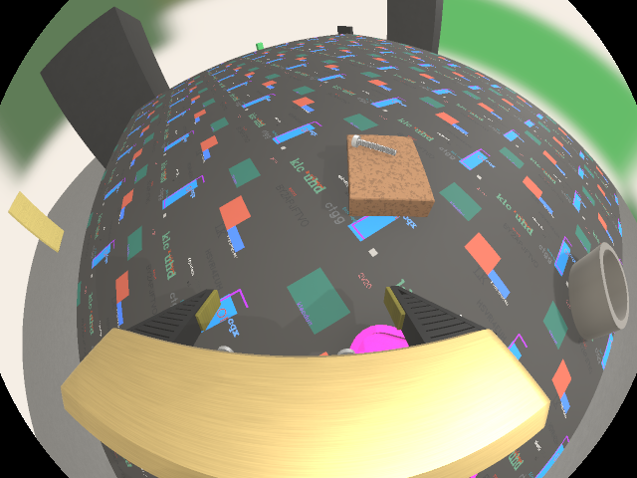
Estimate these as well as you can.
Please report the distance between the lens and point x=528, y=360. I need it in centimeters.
9.1 cm

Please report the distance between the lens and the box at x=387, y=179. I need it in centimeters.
15.9 cm

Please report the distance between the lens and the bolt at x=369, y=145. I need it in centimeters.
17.2 cm

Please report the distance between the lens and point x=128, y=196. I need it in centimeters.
23.6 cm

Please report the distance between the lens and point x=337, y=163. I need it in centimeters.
20.5 cm

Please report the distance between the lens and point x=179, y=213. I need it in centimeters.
19.8 cm

